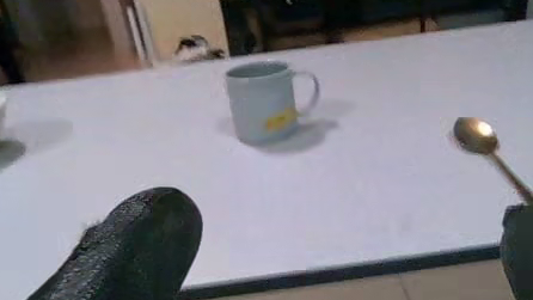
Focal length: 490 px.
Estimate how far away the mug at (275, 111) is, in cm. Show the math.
Actual size ≈ 9.6 cm
Edges: (268, 61), (280, 139)
Apparent size = √((280 − 268)² + (139 − 61)²) = 79 px
Depth = focal length × actual size / apparent size = 490 × 9.6 / 79 = 59.5 cm
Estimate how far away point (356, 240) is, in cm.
39.7
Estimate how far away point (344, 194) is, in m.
0.462
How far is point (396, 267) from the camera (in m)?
0.373
